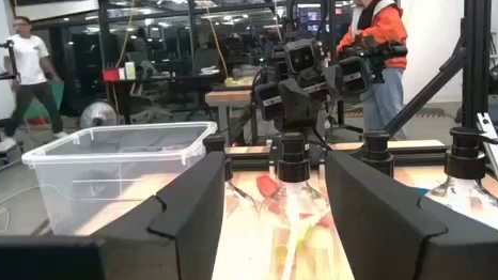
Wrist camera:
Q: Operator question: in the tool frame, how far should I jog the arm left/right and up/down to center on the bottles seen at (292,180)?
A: It's 0.03 metres to the right and 0.11 metres down in the gripper's frame.
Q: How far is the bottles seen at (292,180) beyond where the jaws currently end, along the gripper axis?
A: Around 0.18 metres to go.
